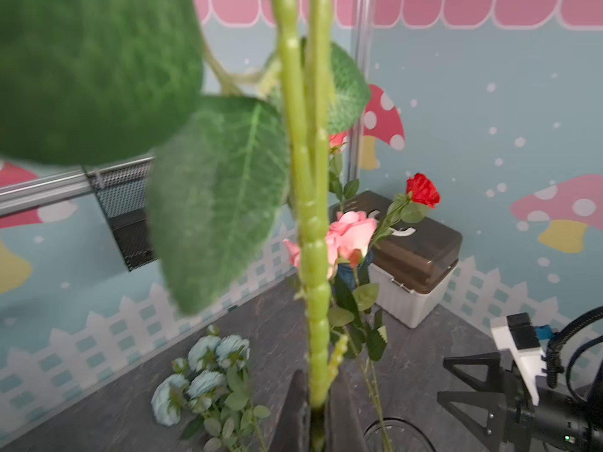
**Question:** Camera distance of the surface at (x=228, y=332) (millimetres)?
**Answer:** 750 mm

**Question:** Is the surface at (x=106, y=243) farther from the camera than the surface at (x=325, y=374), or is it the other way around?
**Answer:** the surface at (x=106, y=243)

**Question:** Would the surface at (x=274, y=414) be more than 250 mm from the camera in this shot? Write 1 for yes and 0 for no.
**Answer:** 1

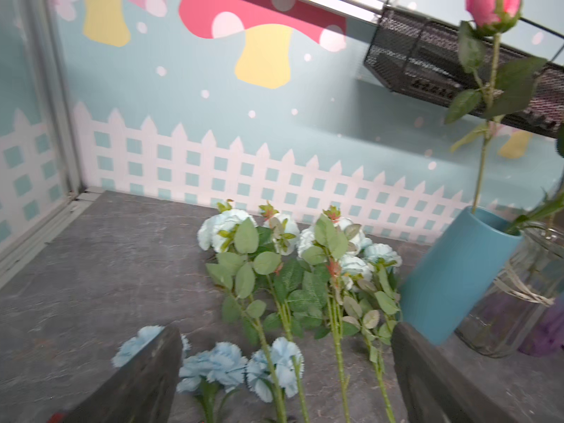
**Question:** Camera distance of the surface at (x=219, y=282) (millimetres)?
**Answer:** 333 mm

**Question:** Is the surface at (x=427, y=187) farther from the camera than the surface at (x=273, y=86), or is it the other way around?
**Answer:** the surface at (x=427, y=187)

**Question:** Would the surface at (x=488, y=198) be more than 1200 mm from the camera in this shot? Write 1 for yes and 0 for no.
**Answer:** 0

